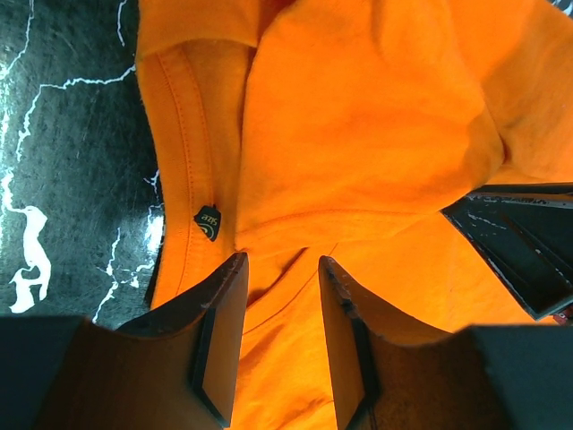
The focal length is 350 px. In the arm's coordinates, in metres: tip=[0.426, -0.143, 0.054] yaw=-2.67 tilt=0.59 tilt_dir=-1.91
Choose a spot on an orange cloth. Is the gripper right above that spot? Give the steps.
Orange cloth: at (331, 121)
Going straight down, the gripper lands at: (260, 235)
Gap right in the picture: about 0.040 m
Gap up in the picture: about 0.050 m
Picture right, in the arm's axes = (cos(yaw), sin(yaw)) = (cos(-2.67), sin(-2.67)) = (-0.891, -0.454)
Picture up, in the arm's axes = (-sin(yaw), cos(yaw)) = (0.454, -0.891)
Move = gap right * picture right + gap up * picture up = 0.040 * (-0.891, -0.454) + 0.050 * (0.454, -0.891) = (-0.013, -0.063) m
Target = tip + move = (0.426, -0.143) + (-0.013, -0.063) = (0.413, -0.206) m
Length of the move = sqrt((-0.013)^2 + (-0.063)^2) = 0.064 m
Lined up (within 0.02 m)? 0.064 >= 0.02, so no
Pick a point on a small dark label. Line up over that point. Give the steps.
Small dark label: at (208, 219)
Going straight down, the gripper lands at: (260, 235)
Gap right in the picture: about -0.024 m
Gap up in the picture: about 0.012 m
Picture right, in the arm's axes = (cos(yaw), sin(yaw)) = (cos(-2.67), sin(-2.67)) = (-0.891, -0.454)
Picture up, in the arm's axes = (-sin(yaw), cos(yaw)) = (0.454, -0.891)
Move = gap right * picture right + gap up * picture up = -0.024 * (-0.891, -0.454) + 0.012 * (0.454, -0.891) = (0.027, 0.000) m
Target = tip + move = (0.426, -0.143) + (0.027, 0.000) = (0.453, -0.143) m
Length of the move = sqrt(0.027^2 + 0.000^2) = 0.027 m
Lined up to begin with (within 0.02 m)? 0.027 >= 0.02, so no
